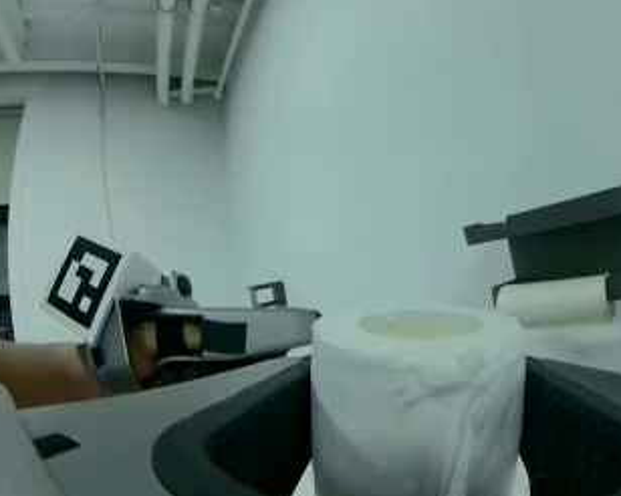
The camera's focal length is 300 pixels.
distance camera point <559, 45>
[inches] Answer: 9 inches.
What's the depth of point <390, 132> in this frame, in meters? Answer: 0.52 meters.
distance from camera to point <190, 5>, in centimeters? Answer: 136 centimeters.
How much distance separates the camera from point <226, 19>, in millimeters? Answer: 1726 millimeters.
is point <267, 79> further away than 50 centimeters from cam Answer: Yep.
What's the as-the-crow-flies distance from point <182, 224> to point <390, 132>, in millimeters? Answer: 1823 millimeters.
